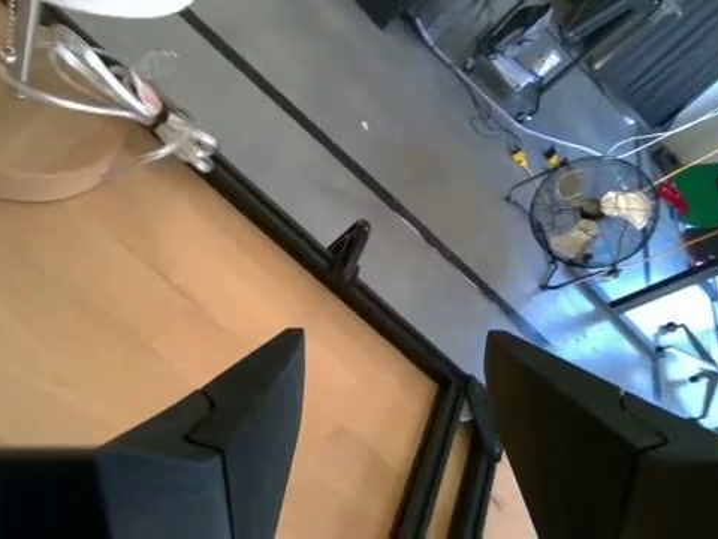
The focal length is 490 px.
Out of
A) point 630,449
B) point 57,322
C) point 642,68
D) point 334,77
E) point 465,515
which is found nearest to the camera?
point 630,449

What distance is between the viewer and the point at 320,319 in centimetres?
43.5

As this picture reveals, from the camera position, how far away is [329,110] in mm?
2023

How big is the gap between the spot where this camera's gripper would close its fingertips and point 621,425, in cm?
5.2

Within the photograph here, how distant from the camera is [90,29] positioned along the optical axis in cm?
42.2

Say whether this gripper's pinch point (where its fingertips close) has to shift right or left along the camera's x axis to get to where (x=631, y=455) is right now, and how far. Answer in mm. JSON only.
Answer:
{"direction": "right", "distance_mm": 25}

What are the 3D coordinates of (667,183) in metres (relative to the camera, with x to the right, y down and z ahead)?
(2.585, -0.719, 4.059)

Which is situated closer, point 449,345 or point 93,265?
point 93,265

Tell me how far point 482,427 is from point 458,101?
8.535ft

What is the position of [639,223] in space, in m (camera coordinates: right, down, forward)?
(1.275, -0.207, 2.208)

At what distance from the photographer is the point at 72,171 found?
325mm

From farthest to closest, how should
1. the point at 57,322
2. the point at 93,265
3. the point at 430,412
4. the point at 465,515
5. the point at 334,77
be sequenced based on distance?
the point at 334,77 → the point at 430,412 → the point at 465,515 → the point at 93,265 → the point at 57,322

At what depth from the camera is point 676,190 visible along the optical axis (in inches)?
158.62

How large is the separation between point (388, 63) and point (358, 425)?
2.397 metres

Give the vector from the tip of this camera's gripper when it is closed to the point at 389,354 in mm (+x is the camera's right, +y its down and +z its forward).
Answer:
(20, 63, 356)

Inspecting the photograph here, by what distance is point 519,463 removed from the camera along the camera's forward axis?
0.090 metres

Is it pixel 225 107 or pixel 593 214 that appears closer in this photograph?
pixel 225 107

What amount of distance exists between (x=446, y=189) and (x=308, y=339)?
6.458 feet

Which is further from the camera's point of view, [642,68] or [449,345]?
[642,68]

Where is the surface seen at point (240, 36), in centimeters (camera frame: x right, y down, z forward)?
(-47.0, -91.7, 189.5)

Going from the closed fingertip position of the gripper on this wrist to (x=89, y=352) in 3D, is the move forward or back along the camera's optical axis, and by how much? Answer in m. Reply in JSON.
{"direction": "forward", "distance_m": 0.203}

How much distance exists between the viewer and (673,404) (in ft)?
8.833

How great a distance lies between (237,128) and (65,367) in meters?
1.492

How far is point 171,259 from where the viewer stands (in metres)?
0.375

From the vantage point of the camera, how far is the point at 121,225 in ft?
1.190

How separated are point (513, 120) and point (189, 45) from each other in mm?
2105

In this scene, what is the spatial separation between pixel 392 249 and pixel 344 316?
4.687 ft
